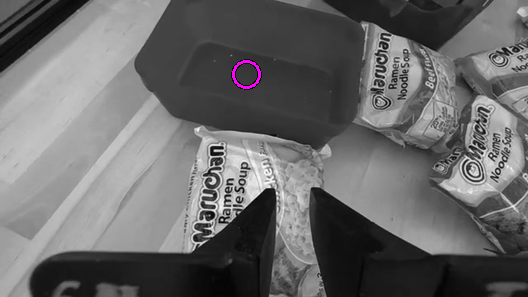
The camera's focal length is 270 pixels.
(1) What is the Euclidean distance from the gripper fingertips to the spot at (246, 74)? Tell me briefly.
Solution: Around 8.8 inches, I'd say.
